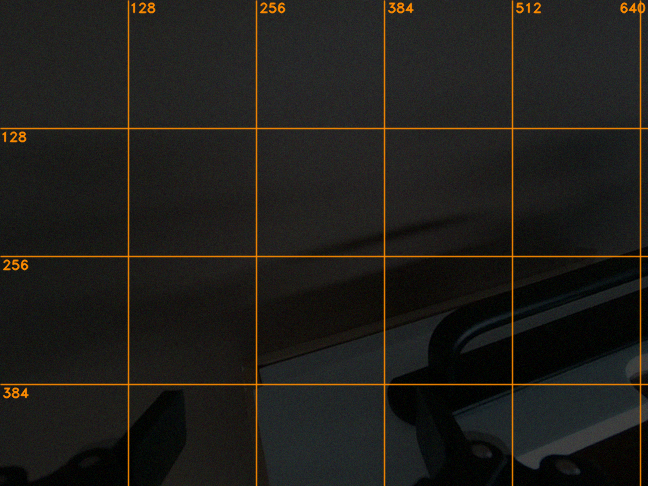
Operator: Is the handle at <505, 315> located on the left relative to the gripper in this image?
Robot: no
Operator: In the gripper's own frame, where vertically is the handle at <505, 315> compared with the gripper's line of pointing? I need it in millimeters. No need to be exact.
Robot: up: 29 mm
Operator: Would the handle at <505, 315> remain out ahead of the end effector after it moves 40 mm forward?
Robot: no
